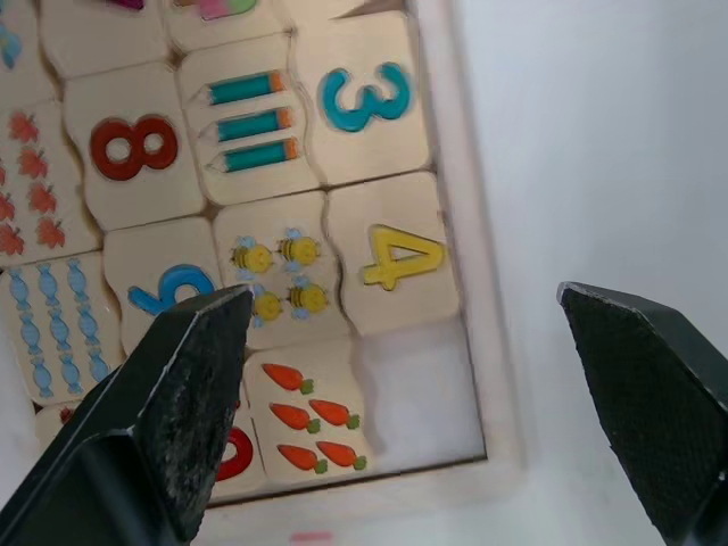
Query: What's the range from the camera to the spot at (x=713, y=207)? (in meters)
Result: Looks like 0.106 m.
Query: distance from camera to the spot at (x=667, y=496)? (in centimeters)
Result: It's about 6.8 cm away.
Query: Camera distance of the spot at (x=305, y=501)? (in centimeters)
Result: It's roughly 11.8 cm from the lens.
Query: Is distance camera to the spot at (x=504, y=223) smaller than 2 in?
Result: no
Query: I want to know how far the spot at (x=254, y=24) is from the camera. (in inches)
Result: Roughly 3.9 in from the viewpoint.
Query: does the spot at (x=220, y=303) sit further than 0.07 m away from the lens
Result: yes
